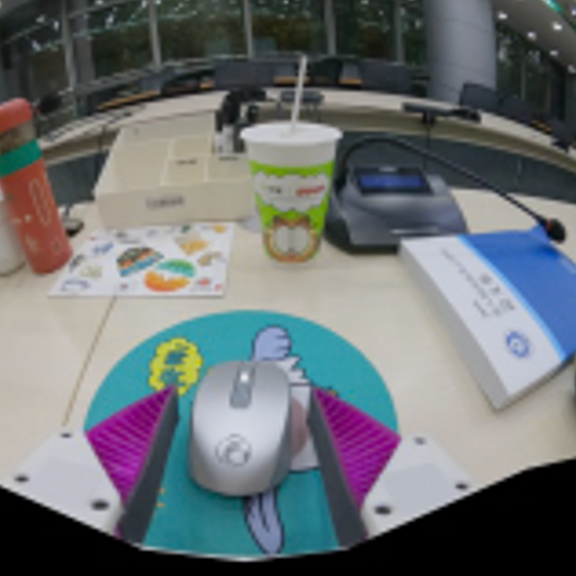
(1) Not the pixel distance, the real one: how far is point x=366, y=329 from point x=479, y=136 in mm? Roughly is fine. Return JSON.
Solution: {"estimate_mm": 1711}
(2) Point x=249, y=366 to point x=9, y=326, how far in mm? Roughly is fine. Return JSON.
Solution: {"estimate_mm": 282}
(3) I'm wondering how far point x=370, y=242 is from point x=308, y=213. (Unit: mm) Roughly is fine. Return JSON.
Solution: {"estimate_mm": 96}
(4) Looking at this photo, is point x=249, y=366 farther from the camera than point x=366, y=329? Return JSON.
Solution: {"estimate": false}
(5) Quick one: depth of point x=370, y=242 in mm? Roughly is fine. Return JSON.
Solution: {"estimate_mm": 343}
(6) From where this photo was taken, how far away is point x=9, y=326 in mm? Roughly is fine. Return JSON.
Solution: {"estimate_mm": 246}
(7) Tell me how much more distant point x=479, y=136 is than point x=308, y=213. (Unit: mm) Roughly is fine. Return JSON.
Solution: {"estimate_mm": 1078}
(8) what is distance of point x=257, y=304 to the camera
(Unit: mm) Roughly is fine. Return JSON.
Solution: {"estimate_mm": 290}
